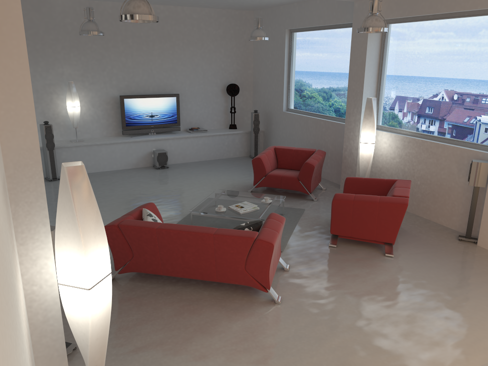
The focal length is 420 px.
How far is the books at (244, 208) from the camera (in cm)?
609.1
